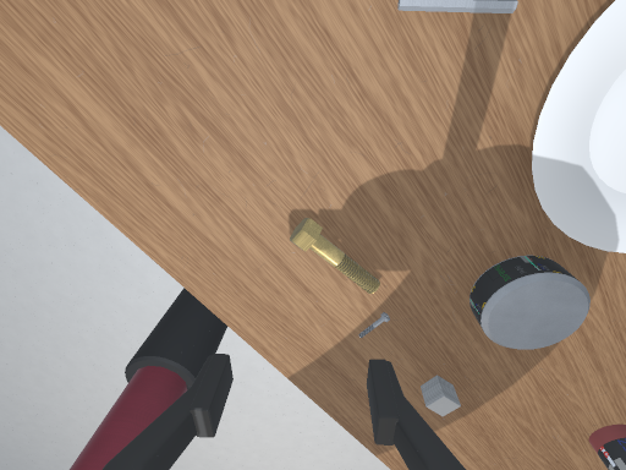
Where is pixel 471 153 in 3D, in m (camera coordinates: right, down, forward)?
(0.122, -0.062, 0.228)

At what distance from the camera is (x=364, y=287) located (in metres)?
0.270

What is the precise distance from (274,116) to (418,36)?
0.112 meters

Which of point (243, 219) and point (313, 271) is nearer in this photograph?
point (243, 219)

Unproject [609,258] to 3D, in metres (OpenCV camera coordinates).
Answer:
(0.259, 0.021, 0.260)

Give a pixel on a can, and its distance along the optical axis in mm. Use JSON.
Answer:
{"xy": [528, 302], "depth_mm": 246}

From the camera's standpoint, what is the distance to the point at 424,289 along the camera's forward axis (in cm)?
29.0

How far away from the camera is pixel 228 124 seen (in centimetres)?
23.2

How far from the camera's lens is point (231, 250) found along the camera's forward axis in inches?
11.23

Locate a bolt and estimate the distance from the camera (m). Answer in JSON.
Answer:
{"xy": [331, 255], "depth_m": 0.257}

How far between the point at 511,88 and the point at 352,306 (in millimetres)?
224

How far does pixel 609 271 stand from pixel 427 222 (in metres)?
0.172

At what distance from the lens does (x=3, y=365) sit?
1517mm

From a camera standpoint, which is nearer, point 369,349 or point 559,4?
point 559,4

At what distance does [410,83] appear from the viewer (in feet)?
0.688

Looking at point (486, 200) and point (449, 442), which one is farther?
point (449, 442)

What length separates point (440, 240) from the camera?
0.867 ft

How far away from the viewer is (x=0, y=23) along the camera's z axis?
211 mm

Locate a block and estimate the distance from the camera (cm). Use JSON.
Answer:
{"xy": [440, 395], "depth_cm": 32.4}

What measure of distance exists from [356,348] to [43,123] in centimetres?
35.7
